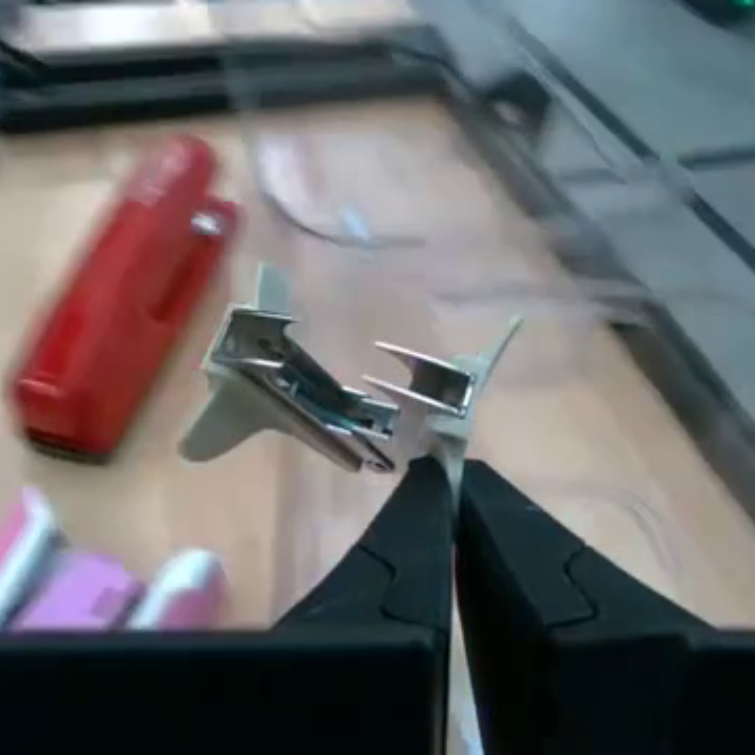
### Looking at this picture, how long is the red stapler? Use m.
0.164

### 0.1 m of clearance, enough for the red stapler?
yes

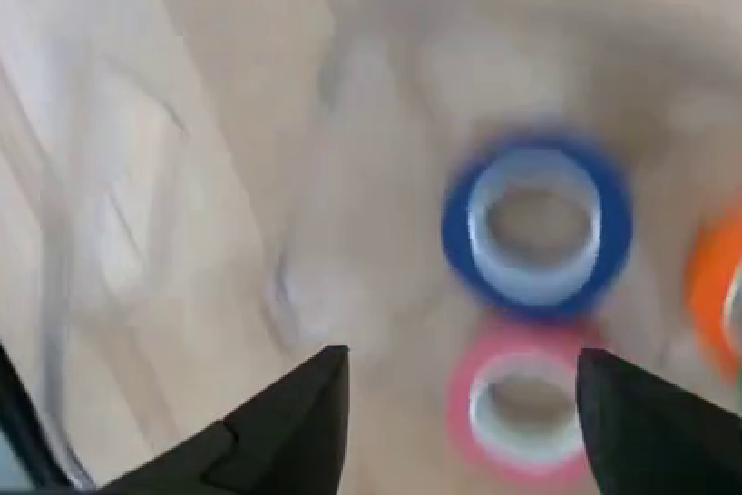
### 0.03 m of clearance, enough for the blue roll at <554, 160>?
no

